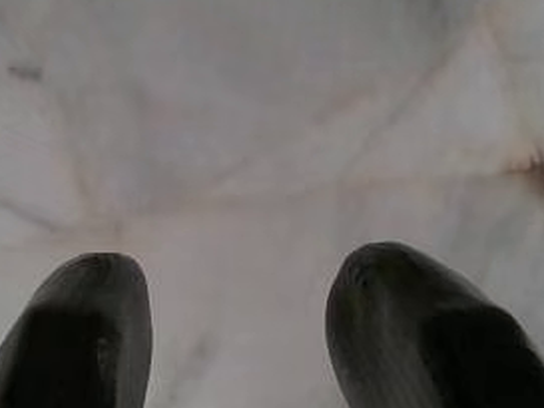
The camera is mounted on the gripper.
The spot at (122, 110) is at a depth of 71.9cm.
The spot at (275, 46) is at a depth of 72.1cm.
The spot at (206, 74) is at a depth of 72.0cm.
The spot at (142, 50) is at a depth of 72.9cm.
The spot at (381, 223) is at a depth of 68.7cm.
The spot at (110, 10) is at a depth of 74.1cm.
Between the spot at (206, 74) and the spot at (142, 50), the distance is 6.4cm.
Along the camera's viewing axis, the spot at (130, 301) is 8.5cm out.
